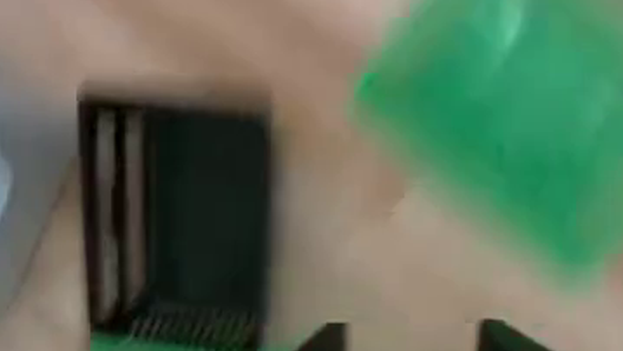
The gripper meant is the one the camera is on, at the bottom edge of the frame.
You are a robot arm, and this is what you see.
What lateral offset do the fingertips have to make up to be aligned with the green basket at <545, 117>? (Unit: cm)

right: 9.9

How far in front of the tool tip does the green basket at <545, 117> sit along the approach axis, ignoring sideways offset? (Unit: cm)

23.4

